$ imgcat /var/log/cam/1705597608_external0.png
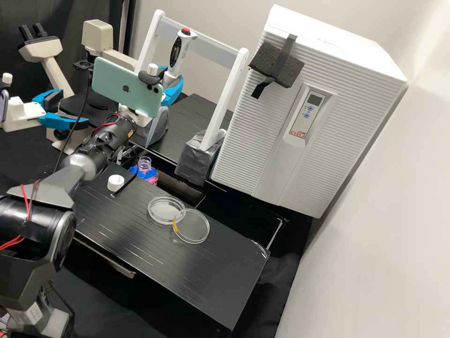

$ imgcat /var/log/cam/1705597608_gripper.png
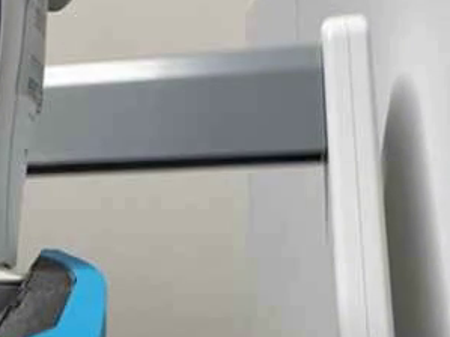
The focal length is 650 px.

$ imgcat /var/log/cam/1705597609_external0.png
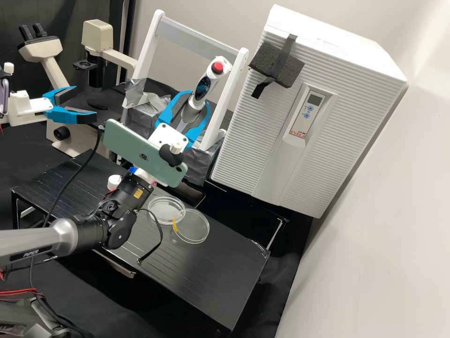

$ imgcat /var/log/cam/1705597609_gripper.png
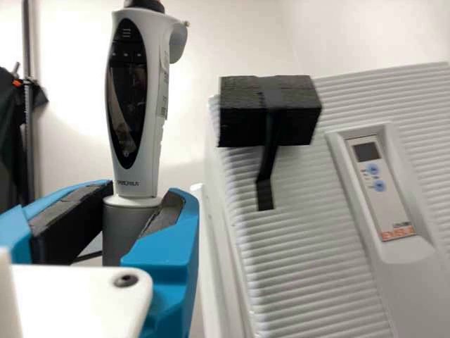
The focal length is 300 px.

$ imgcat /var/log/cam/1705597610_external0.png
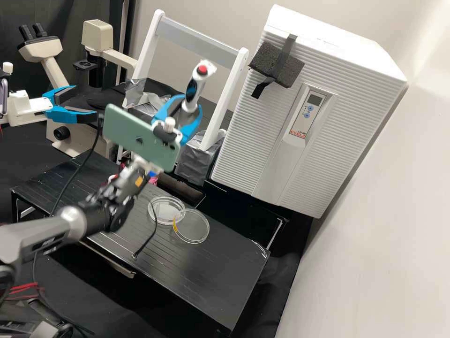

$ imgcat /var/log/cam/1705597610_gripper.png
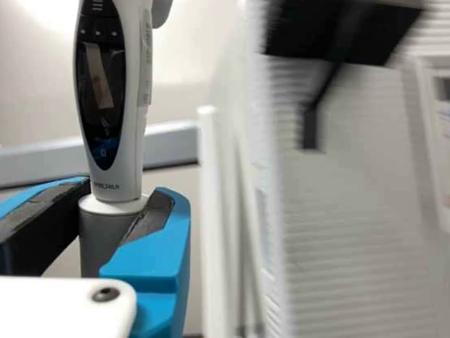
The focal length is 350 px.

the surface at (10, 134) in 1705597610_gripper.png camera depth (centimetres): 113.1
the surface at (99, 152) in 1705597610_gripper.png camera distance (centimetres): 12.3
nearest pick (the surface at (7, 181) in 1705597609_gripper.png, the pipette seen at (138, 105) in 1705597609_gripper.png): pipette seen at (138, 105) in 1705597609_gripper.png
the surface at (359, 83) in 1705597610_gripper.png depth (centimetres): 29.4
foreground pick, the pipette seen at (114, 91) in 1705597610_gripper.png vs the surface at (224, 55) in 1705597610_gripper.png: pipette seen at (114, 91) in 1705597610_gripper.png
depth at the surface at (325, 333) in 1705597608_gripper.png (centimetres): 38.0
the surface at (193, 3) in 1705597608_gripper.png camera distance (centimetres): 99.0
